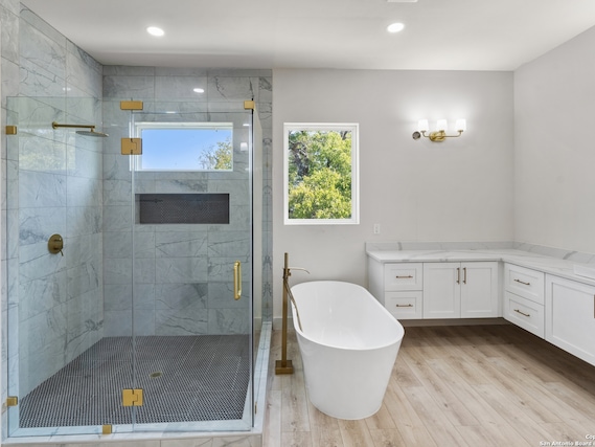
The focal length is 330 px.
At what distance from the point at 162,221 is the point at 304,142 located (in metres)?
1.90

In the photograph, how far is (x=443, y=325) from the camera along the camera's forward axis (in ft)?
11.4

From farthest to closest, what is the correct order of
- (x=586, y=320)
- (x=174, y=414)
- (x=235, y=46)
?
(x=235, y=46) → (x=586, y=320) → (x=174, y=414)

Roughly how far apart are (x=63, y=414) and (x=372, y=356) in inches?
68.0

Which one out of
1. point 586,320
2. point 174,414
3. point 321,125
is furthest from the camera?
point 321,125

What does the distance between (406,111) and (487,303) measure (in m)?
2.00

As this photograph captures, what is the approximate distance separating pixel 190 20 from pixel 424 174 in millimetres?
2515

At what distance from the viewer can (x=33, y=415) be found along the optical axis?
70.8 inches

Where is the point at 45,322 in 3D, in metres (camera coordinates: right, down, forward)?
(-1.50, 0.59, 1.95)

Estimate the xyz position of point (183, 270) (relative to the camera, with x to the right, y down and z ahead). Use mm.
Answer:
(-711, 293, 2043)

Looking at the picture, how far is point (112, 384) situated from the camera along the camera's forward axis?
1.86 metres

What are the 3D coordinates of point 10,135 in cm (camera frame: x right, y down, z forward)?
(-153, -47, 174)

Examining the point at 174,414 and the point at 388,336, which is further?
the point at 388,336

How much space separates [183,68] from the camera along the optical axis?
3.19 metres

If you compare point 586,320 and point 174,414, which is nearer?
point 174,414

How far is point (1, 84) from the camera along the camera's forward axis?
5.54ft

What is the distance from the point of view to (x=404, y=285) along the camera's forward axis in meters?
2.95

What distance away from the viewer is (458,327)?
345 cm

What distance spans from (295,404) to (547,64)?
3.57 metres

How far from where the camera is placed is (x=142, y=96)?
3.19 metres

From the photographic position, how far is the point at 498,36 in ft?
8.81

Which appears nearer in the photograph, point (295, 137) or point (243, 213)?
point (243, 213)

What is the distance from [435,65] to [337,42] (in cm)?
114
